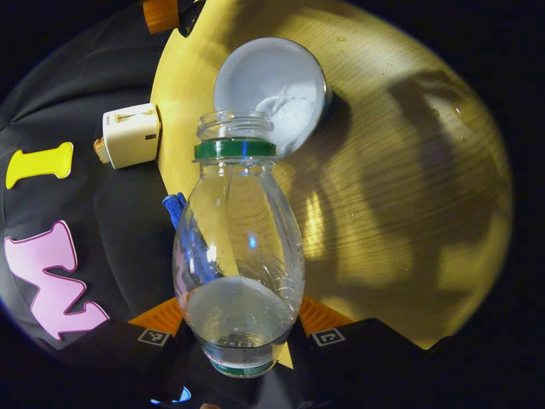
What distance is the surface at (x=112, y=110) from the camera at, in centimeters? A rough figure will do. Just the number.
30
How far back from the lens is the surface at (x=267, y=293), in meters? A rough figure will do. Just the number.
0.07
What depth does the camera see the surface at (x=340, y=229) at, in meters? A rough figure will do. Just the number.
0.14
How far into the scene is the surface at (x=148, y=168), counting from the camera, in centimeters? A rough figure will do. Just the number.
48
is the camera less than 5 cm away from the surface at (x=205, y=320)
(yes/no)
No
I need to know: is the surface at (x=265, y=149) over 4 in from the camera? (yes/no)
No
